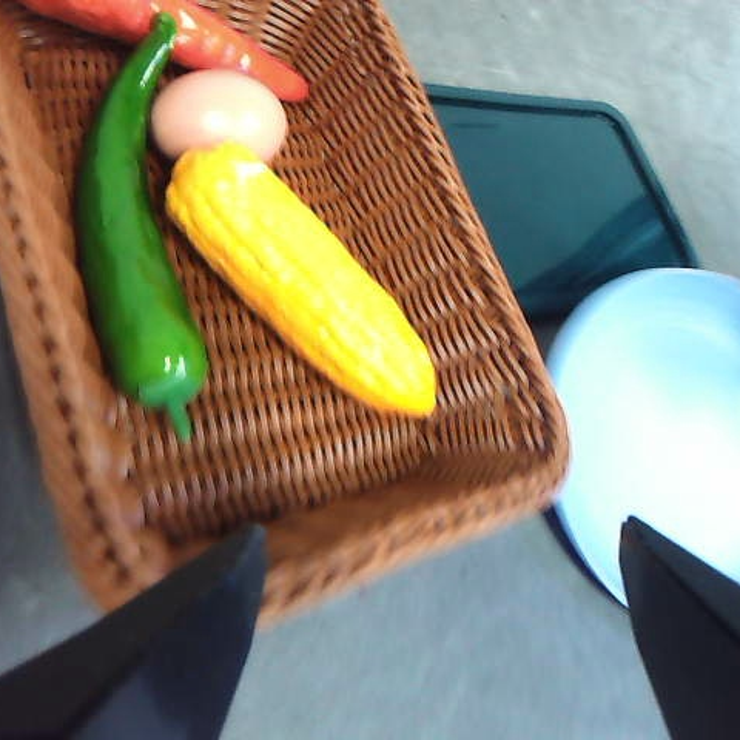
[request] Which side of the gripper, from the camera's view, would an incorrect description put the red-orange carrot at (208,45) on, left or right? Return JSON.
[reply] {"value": "right"}
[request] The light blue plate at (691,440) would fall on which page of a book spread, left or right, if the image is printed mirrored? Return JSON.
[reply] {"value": "left"}
